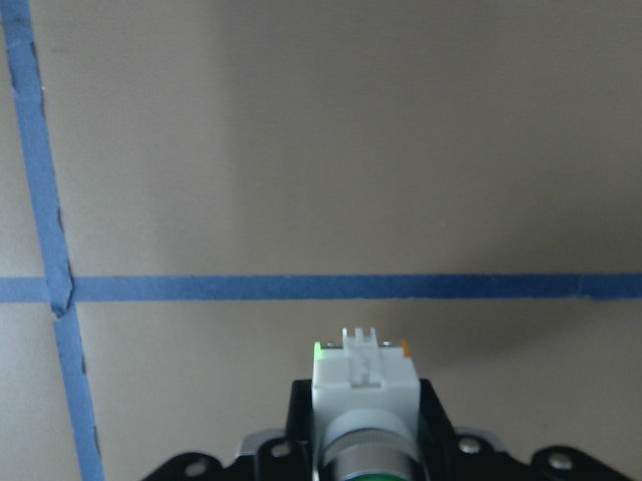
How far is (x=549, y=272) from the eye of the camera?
17.1 centimetres

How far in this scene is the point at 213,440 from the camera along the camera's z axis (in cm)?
19.1

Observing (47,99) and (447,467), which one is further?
(47,99)

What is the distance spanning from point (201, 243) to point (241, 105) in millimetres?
51

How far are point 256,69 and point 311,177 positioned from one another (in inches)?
1.59

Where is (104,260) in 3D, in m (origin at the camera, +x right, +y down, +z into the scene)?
(-0.083, 0.008, 0.173)

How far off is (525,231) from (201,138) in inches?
4.71

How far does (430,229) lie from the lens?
0.549ft

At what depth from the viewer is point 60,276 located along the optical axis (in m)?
0.174

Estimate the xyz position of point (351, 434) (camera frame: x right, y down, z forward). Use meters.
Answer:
(0.006, 0.051, 0.119)

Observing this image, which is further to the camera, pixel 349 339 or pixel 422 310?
pixel 422 310

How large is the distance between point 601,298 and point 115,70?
0.191 metres

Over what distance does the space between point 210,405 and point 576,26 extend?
19.1cm

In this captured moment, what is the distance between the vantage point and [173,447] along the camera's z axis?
19.2 cm

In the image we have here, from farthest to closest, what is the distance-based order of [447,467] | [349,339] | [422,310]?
[422,310], [349,339], [447,467]

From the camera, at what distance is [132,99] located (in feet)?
0.518

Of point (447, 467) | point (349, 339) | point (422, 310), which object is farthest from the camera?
point (422, 310)

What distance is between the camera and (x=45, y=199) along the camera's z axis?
0.548 ft

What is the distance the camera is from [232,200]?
0.166 metres

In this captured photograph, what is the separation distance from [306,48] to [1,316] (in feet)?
0.503

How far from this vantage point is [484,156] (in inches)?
6.33

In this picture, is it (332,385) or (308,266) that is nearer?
(332,385)

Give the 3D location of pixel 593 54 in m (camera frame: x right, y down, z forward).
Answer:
(0.088, -0.060, 0.152)
